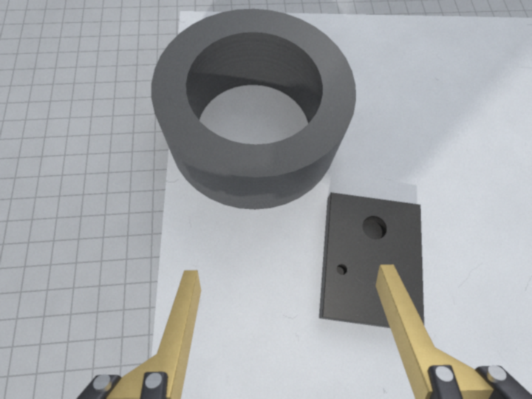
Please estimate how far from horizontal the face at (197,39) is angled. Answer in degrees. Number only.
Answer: 0
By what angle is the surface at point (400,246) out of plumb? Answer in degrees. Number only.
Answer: 90
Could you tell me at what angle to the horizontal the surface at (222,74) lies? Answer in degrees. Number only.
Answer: 90
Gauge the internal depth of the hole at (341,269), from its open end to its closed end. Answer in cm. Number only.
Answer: 1
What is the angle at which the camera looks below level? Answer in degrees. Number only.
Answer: 69
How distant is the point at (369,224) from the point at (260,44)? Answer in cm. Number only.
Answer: 13
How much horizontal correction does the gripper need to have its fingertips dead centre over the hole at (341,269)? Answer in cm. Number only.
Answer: 4
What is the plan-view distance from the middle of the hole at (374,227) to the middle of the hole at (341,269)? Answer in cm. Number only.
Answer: 3
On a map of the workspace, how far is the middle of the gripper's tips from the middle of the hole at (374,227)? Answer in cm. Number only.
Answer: 7
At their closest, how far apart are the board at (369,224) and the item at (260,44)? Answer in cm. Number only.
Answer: 1
